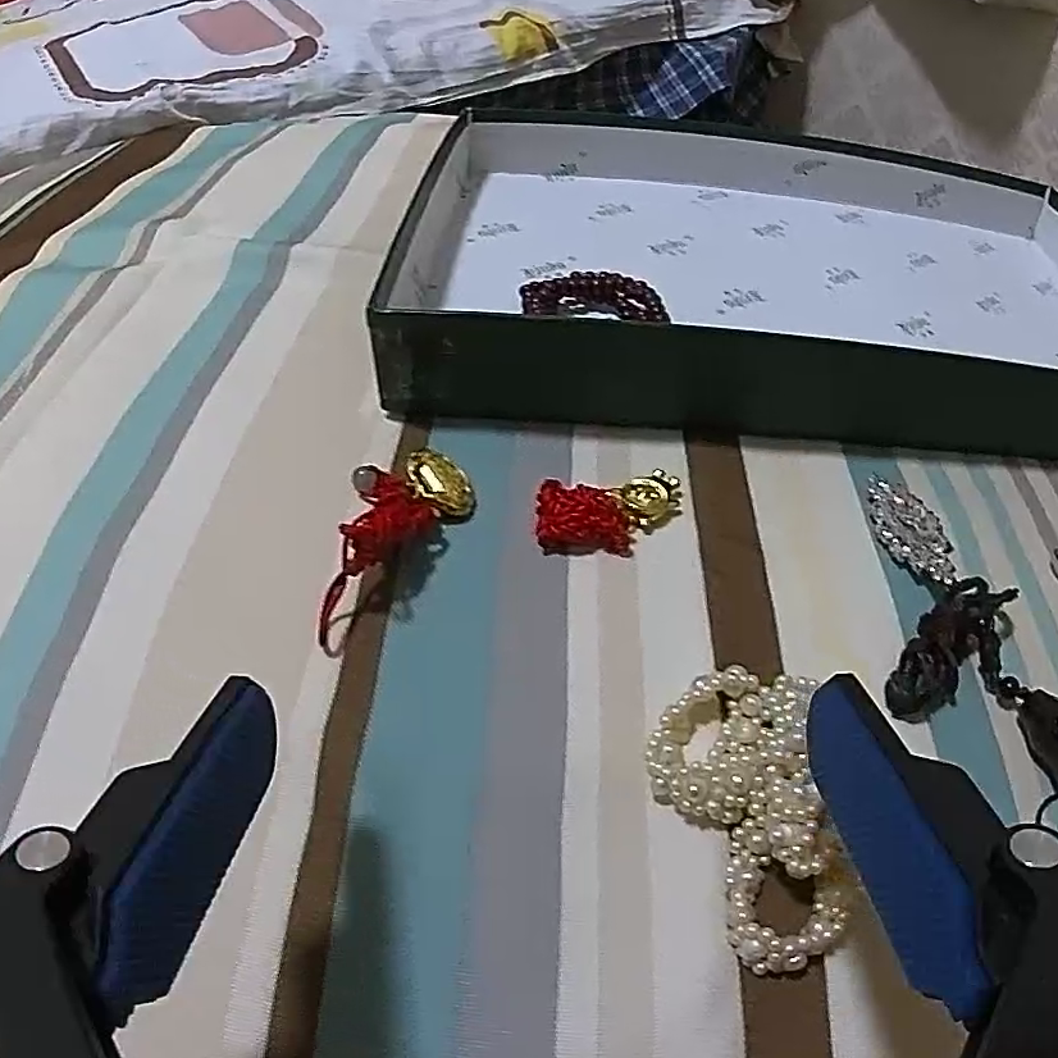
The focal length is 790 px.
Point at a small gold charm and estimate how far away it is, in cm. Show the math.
Position in the image: (432, 473)
Edge pixels: (409, 455), (473, 510)
Apparent span = sqrt((473 - 409)^2 + (510 - 455)^2) = 84 px
Actual span: about 2.2 cm
Distance = focal length * actual span / apparent span = 790 * 2.2 / 84 = 20.7 cm
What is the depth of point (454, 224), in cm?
32.7
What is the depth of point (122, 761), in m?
0.14
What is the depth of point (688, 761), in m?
0.15
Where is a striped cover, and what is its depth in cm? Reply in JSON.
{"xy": [461, 1052], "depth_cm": 10.6}
